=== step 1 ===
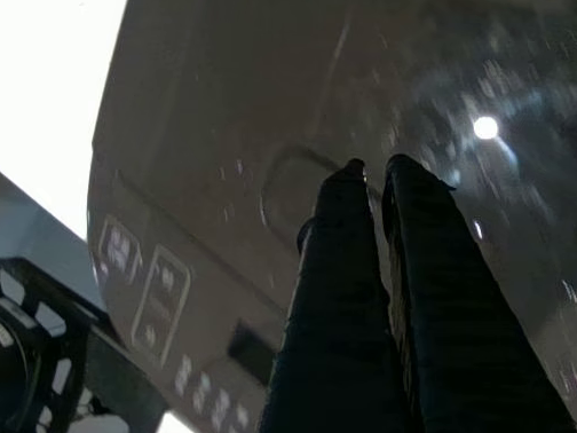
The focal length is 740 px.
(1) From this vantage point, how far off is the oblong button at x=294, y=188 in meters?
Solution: 0.235 m
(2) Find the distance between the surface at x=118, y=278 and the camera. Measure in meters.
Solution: 0.297 m
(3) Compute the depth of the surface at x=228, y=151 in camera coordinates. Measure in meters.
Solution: 0.250 m
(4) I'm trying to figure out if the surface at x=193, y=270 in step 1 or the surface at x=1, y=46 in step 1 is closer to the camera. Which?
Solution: The surface at x=193, y=270 in step 1
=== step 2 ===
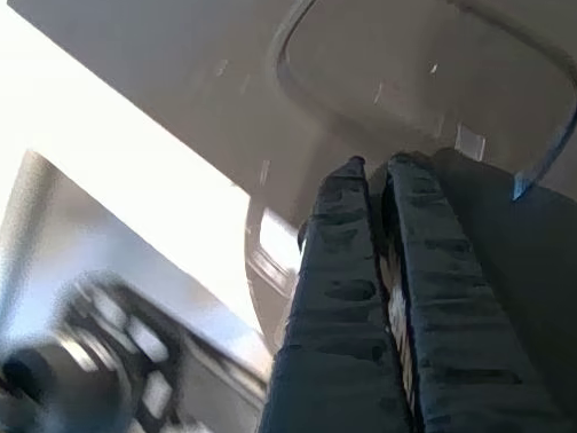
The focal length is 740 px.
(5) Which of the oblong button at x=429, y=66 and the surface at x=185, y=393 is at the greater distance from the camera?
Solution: The surface at x=185, y=393
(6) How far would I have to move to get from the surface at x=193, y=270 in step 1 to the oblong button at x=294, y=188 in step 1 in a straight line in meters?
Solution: 0.058 m
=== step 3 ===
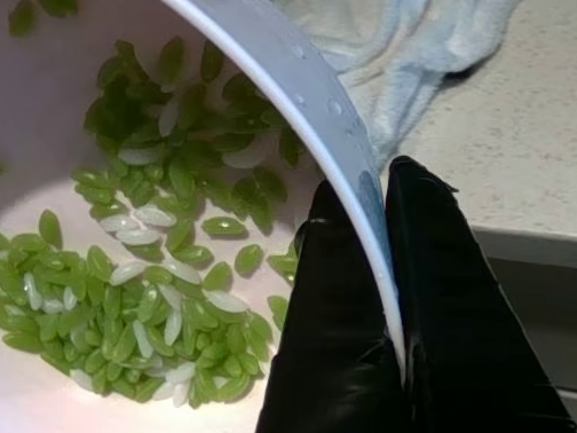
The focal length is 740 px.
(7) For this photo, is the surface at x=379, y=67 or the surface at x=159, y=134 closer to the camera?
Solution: The surface at x=159, y=134
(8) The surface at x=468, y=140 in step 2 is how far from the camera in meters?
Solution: 0.156 m
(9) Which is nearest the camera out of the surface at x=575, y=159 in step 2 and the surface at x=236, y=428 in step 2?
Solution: The surface at x=575, y=159 in step 2
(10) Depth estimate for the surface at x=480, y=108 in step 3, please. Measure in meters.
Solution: 0.452 m
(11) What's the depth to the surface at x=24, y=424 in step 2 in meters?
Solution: 0.492 m
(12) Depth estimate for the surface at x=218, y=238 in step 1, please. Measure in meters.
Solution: 0.259 m
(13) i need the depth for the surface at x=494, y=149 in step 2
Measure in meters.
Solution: 0.153 m
